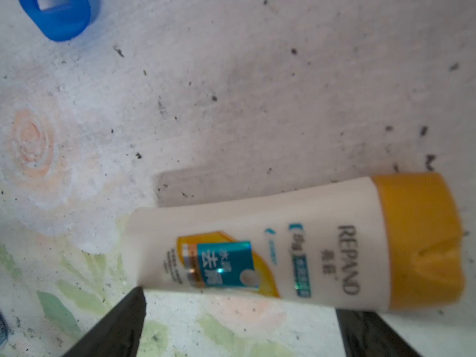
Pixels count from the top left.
1. left or right to line up w/ the bottle at (356, 244)?
right
2. How far do I need to slide sideways to line up with the blue label at (226, 260)? I need it in inches.
0.2 to the left
3. The blue label at (226, 260) - up or down from the gripper's centerline in the wrist image?
up
